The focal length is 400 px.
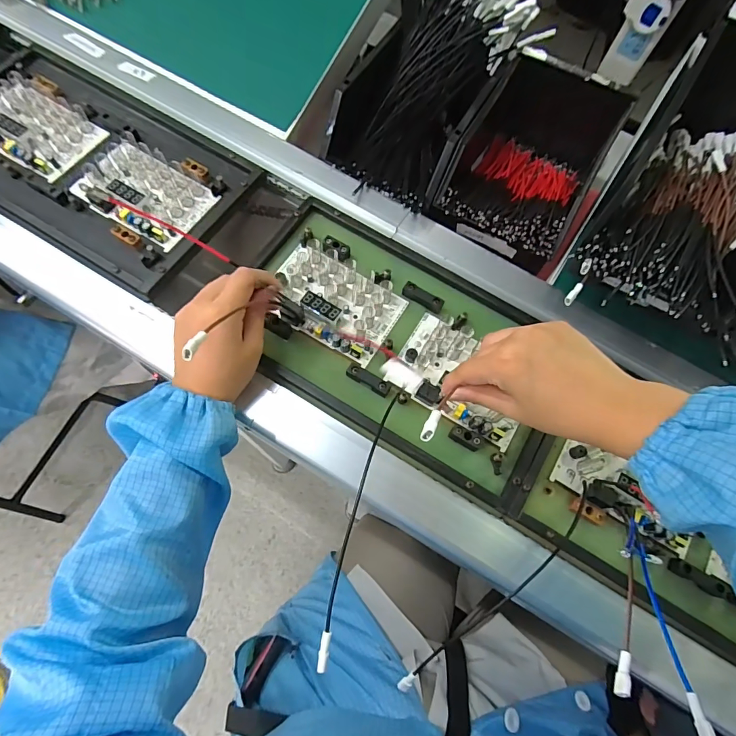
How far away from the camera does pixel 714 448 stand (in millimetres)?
193

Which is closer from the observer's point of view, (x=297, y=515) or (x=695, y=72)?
(x=695, y=72)

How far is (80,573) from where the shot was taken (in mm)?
278

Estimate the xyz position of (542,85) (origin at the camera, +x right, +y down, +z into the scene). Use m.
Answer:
(0.229, -0.366, 0.551)

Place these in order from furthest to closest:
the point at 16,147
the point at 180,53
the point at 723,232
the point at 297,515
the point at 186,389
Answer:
the point at 297,515 > the point at 180,53 > the point at 16,147 > the point at 723,232 > the point at 186,389

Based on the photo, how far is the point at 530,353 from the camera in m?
0.258

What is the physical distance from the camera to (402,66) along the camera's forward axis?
564 mm

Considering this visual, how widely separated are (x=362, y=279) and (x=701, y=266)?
331mm

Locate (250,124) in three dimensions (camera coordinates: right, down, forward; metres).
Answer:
(-0.142, -0.294, 0.519)

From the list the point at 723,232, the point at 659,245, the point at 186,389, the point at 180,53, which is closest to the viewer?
the point at 186,389

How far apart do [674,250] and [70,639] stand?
0.569m

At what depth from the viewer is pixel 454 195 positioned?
49.9cm

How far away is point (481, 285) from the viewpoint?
0.456m

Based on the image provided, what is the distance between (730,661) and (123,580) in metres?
0.480

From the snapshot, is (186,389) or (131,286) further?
(131,286)

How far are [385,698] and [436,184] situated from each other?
1.846 ft

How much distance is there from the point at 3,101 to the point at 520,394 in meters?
0.660

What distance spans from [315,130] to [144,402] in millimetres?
428

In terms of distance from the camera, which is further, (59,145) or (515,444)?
(59,145)

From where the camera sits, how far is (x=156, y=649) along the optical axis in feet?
0.881

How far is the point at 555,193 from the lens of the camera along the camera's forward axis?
1.769ft

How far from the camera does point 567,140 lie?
58.4cm

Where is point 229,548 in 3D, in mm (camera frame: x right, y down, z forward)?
(-349, 460, 993)
